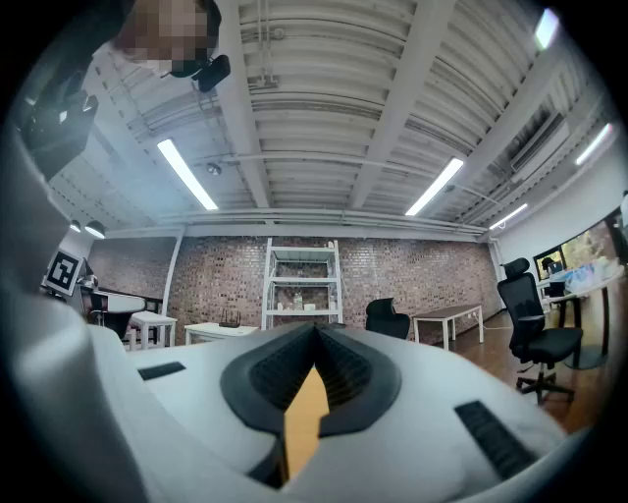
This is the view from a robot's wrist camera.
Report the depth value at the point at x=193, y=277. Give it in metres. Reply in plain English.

Roughly 2.32 m from the viewpoint.

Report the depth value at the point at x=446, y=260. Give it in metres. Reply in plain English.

Roughly 2.70 m from the viewpoint.

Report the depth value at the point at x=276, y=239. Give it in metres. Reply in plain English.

Roughly 2.71 m from the viewpoint.

